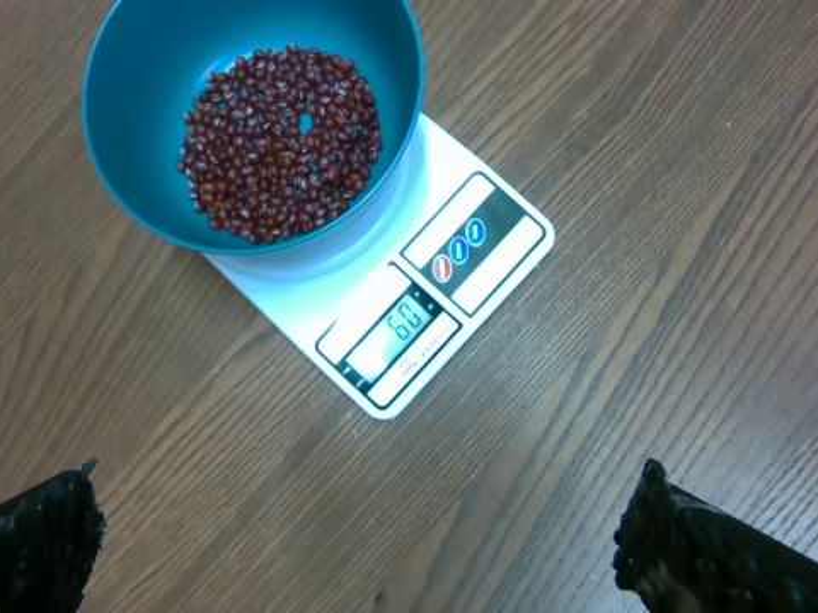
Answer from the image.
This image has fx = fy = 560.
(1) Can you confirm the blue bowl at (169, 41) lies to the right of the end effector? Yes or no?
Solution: no
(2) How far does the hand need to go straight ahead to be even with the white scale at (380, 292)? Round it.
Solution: 22 centimeters
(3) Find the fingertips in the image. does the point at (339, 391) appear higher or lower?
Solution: higher
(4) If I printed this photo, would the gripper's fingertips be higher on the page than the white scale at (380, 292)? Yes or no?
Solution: no
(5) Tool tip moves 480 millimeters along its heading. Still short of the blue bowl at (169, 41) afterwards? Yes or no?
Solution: no
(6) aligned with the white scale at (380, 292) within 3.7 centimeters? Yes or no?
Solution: no
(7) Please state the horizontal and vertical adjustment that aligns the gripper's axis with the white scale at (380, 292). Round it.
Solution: right: 1 centimeter and down: 6 centimeters
